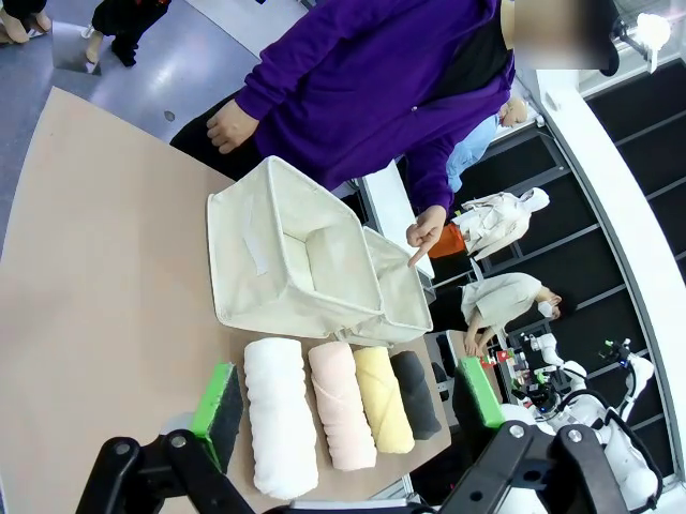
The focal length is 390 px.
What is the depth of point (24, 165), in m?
0.31
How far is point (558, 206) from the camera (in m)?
4.09
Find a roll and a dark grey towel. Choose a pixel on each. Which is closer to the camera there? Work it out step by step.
Roll: pixel (332, 363), depth ≈ 61.8 cm
Dark grey towel: pixel (408, 369), depth ≈ 89.0 cm
Depths: 61.8 < 89.0
Answer: roll
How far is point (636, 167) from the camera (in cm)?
351.2
